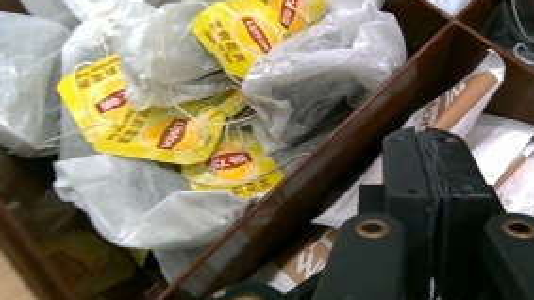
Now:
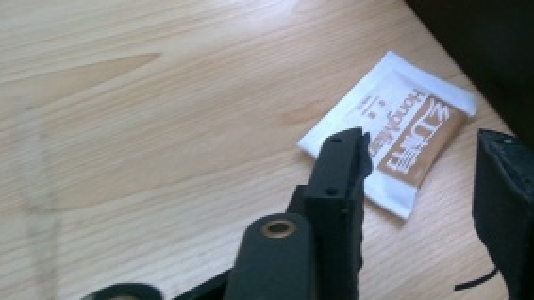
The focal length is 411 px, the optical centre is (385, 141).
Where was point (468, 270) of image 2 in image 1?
out of view
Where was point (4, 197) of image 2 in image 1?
out of view
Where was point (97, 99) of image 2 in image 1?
out of view
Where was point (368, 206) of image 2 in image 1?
out of view
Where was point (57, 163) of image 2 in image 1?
out of view
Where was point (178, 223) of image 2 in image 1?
out of view
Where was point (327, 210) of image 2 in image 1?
on the gripper
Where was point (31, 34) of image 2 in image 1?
out of view
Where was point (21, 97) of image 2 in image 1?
out of view
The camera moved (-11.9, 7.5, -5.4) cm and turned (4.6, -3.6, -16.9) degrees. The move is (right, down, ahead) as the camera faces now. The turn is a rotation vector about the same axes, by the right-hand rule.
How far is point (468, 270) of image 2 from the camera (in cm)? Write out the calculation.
In image 1: out of view, so can't triangulate
Depth ≈ 15.0 cm
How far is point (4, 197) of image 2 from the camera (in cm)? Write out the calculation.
In image 1: out of view, so can't triangulate
Depth ≈ 14.1 cm
